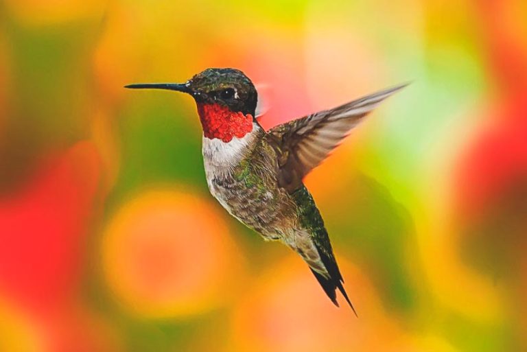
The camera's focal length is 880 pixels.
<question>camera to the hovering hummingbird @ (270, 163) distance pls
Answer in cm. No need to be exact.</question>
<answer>Roughly 23cm.</answer>
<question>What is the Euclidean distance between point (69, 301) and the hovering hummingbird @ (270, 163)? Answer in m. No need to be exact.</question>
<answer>Roughly 0.08m.</answer>
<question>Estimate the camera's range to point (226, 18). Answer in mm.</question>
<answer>Depth: 259mm.</answer>
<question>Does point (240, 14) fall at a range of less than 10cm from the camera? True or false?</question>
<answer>False.</answer>
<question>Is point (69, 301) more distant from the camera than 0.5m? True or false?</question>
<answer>False.</answer>
